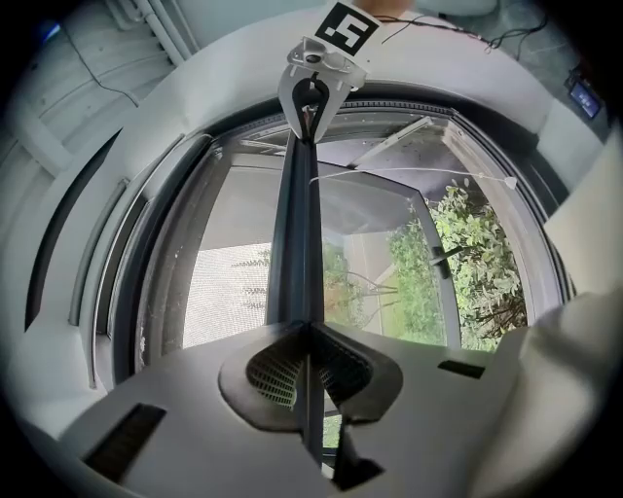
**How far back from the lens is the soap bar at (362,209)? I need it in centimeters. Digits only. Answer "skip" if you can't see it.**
skip

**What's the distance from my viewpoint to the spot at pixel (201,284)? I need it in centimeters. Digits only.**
27.9

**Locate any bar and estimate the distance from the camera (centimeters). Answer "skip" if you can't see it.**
(297,224), 13.7 cm

